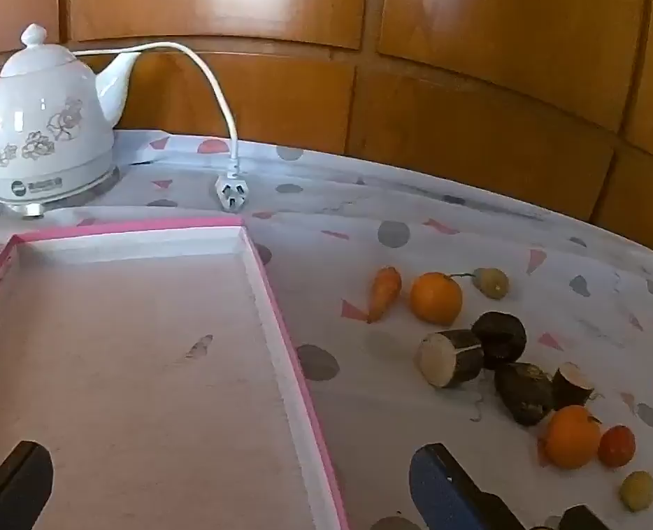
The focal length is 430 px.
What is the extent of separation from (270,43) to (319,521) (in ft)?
1.589

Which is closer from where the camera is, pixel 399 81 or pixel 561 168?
pixel 399 81

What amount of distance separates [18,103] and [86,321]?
0.811ft

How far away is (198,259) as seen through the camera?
0.316 metres

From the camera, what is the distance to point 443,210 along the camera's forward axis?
48.7cm

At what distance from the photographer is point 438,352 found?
0.256 metres

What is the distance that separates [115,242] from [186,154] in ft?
0.695

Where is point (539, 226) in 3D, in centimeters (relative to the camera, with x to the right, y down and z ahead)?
(29.2, -5.8, 53.2)

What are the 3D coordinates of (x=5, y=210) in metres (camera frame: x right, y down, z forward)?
(-0.326, -0.067, 0.353)

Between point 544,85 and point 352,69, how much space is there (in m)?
0.254

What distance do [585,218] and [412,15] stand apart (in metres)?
0.374

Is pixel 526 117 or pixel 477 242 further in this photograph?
pixel 526 117

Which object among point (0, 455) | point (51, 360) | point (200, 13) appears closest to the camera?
point (0, 455)

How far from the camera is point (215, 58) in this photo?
1.526ft

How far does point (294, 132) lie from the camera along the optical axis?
1.697 ft

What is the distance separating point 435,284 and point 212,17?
390 millimetres

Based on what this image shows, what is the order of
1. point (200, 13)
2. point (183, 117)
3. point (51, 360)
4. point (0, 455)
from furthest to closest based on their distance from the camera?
point (183, 117), point (200, 13), point (51, 360), point (0, 455)

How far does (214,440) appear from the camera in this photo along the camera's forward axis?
0.625 ft

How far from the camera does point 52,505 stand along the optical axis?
138 mm

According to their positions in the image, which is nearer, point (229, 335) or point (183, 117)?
point (229, 335)

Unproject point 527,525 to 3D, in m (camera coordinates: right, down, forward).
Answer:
(0.118, 0.131, 0.183)

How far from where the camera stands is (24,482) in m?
0.069

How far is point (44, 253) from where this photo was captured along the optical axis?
11.10 inches
